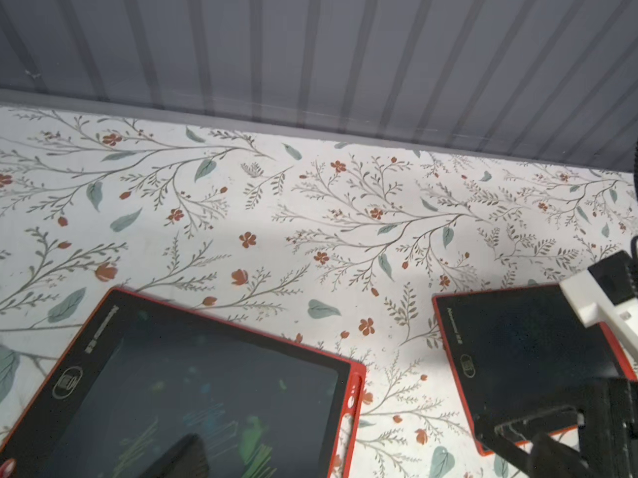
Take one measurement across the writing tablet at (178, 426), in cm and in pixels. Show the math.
Real size ≈ 22.3 cm
Endpoints: (35, 396), (348, 463)
Size in pixels = √((348 - 35)² + (463 - 396)²) = 320 px
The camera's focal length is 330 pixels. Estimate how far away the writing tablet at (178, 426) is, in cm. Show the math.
Distance from the camera = focal length × real size / size in pixels = 330 × 22.3 / 320 = 23.0 cm
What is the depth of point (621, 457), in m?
0.156
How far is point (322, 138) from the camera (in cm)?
42.1
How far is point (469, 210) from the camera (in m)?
0.432
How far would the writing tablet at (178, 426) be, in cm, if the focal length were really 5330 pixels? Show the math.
Distance from the camera = focal length × real size / size in pixels = 5330 × 22.3 / 320 = 371.4 cm
